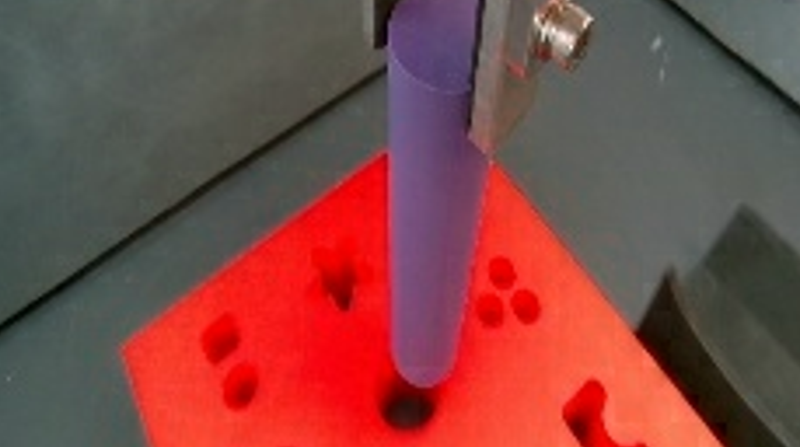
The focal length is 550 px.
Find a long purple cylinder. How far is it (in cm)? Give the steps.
Location: (434, 186)
Edge pixels: (393, 183), (483, 183)
Span in pixels = 483 - 393 = 90 px
Real span ≈ 2.7 cm
Depth = focal length · real span / span in pixels = 550 · 2.7 / 90 = 16.5 cm
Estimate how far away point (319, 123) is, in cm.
43.8
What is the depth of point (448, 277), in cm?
19.1
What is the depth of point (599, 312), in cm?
30.3
